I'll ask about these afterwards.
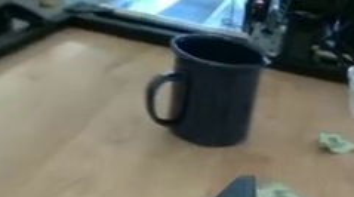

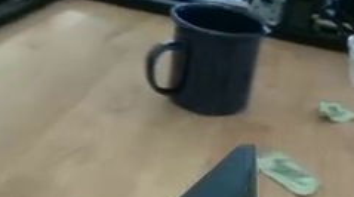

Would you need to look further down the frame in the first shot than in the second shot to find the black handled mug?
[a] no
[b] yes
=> [b] yes
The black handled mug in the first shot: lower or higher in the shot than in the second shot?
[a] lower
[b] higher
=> [a] lower
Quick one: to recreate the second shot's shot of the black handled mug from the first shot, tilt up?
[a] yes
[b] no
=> [b] no
